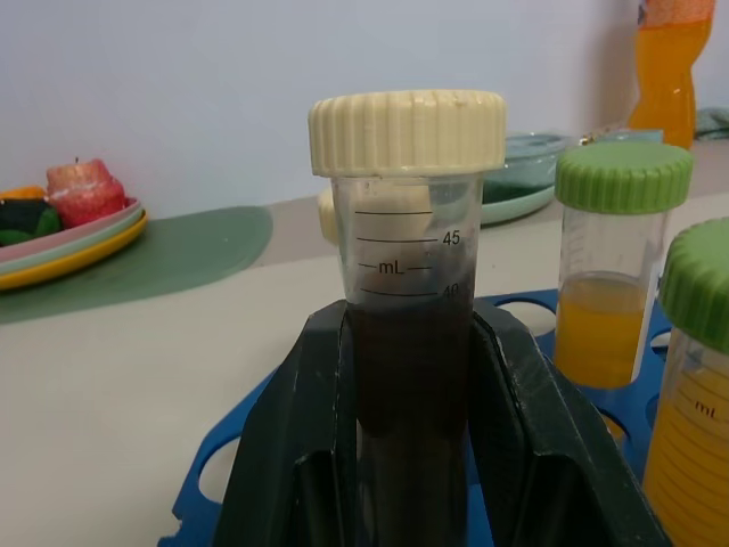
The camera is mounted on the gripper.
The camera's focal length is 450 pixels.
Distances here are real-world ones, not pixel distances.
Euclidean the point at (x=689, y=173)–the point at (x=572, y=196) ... 2.8cm.
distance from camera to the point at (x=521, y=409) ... 6.2cm.
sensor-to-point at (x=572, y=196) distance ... 12.3cm.
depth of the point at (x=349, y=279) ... 8.4cm.
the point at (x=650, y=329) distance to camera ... 17.1cm.
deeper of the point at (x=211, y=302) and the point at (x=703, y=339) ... The point at (x=211, y=302).
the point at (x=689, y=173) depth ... 11.5cm.
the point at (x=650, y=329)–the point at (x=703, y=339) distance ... 11.2cm.
